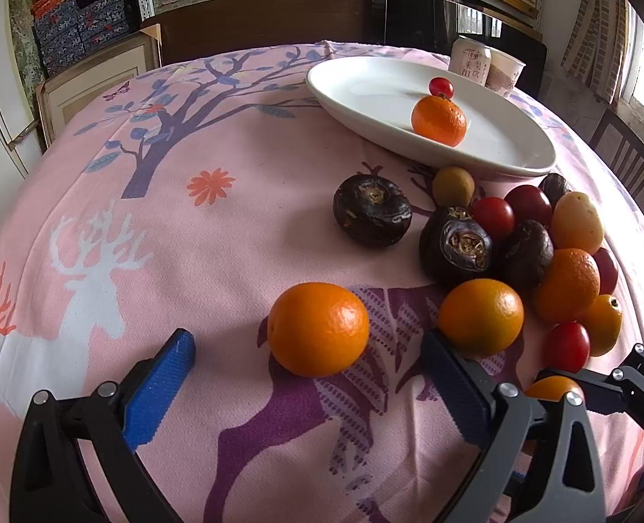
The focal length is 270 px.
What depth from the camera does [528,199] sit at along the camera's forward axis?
131mm

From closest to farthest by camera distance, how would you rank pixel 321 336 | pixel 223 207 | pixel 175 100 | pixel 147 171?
pixel 321 336
pixel 223 207
pixel 147 171
pixel 175 100

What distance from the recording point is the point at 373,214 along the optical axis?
126mm

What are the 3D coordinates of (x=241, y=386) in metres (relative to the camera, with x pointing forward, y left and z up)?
(0.100, 0.032, -0.051)

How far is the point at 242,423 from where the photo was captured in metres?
0.091

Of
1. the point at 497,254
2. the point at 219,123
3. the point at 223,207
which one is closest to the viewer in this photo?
the point at 497,254

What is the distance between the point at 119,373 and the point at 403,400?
0.128 meters

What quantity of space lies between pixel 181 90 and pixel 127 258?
0.904 ft

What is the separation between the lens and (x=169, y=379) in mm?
83

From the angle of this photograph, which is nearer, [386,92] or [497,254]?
[497,254]

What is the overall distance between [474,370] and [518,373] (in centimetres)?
5.8

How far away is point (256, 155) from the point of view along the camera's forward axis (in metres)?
0.183

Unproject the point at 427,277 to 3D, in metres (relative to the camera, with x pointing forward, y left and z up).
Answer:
(0.133, -0.054, -0.008)

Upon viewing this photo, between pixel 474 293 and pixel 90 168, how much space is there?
1.009ft

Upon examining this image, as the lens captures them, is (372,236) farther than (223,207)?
No

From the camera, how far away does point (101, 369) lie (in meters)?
0.093

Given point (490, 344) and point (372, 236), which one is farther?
point (372, 236)

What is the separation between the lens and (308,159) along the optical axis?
0.594ft

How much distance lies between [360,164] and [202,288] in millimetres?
130

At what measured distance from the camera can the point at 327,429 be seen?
0.305 ft

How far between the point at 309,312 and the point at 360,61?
316mm

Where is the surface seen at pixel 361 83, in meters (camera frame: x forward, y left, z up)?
(0.257, -0.046, 0.197)

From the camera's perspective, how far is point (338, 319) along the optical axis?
8.9cm
